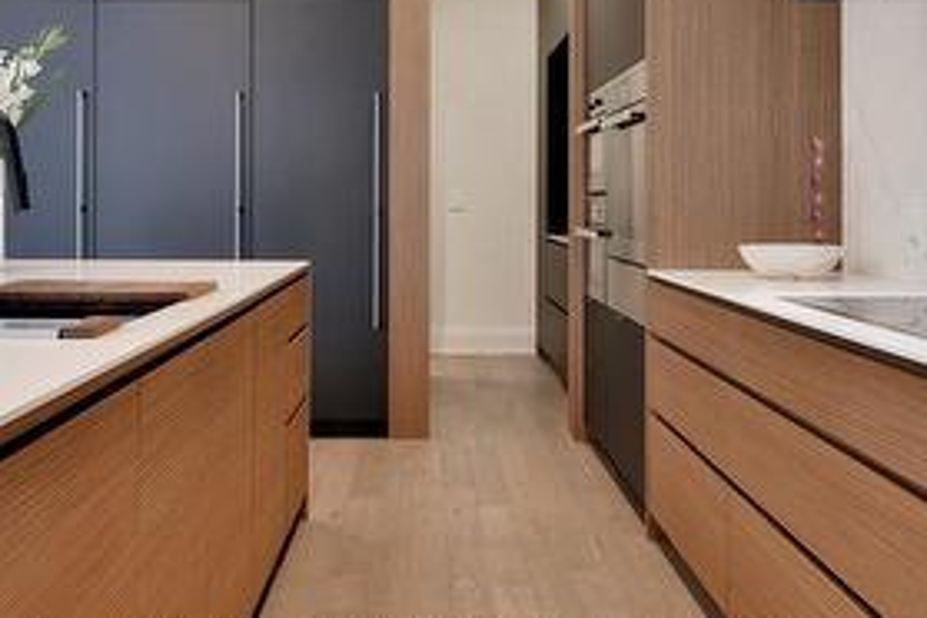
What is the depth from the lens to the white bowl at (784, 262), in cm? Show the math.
Edges: (739, 258), (843, 258)
True size parallel to the image plane: about 28.0 cm
Apparent size = 843 - 739 = 104 px
Focal length: about 980 px
Depth = focal length * true size / apparent size = 980 * 28.0 / 104 = 263.8 cm
